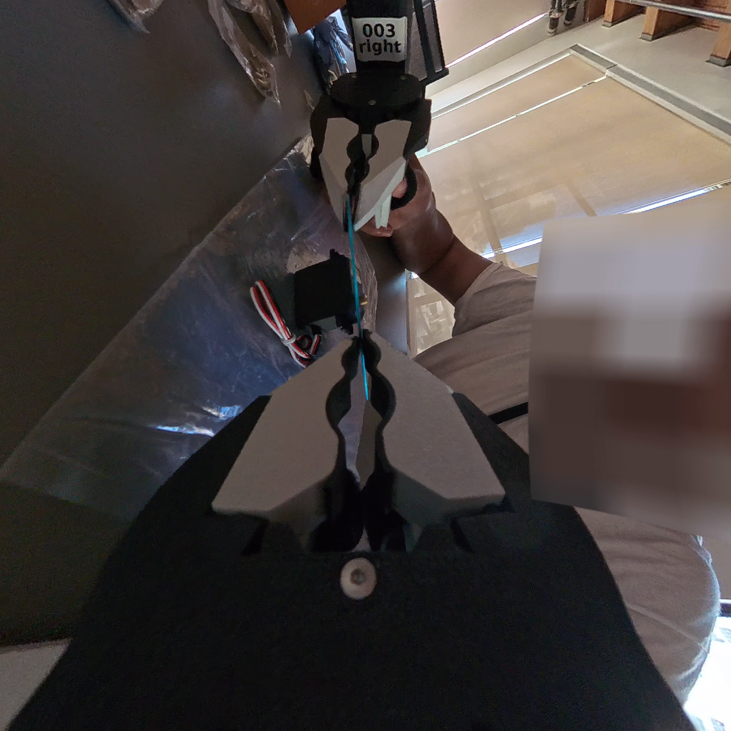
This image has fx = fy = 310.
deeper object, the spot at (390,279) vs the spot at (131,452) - The spot at (390,279)
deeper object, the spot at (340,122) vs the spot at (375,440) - The spot at (340,122)
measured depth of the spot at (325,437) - 8.0 centimeters
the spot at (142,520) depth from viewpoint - 6.2 centimeters
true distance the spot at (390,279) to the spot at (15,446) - 44.1 centimeters
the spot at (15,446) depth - 7.1 centimeters
